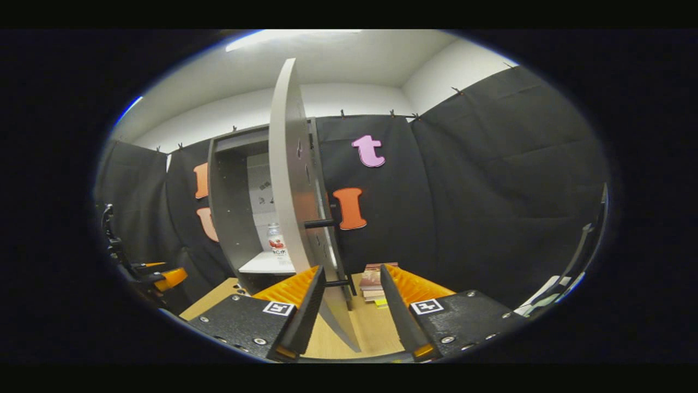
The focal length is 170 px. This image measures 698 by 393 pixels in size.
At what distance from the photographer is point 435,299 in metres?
0.069

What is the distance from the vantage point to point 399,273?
0.124 metres

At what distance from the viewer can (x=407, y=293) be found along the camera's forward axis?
92 mm

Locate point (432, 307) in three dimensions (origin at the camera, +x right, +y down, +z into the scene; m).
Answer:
(0.044, 0.059, 0.063)

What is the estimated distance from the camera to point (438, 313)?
2.18 inches

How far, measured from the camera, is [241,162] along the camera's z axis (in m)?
0.588

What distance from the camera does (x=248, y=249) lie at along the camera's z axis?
1.860 feet

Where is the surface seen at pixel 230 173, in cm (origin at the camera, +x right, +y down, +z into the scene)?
(-46.3, -15.8, 49.5)

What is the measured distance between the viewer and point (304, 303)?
8.2 cm

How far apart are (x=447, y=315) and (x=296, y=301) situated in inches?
3.49

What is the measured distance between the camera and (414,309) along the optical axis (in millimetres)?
65

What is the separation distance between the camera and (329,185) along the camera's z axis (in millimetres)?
876

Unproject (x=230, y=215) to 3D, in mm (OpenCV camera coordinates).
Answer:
(-439, 26, 484)
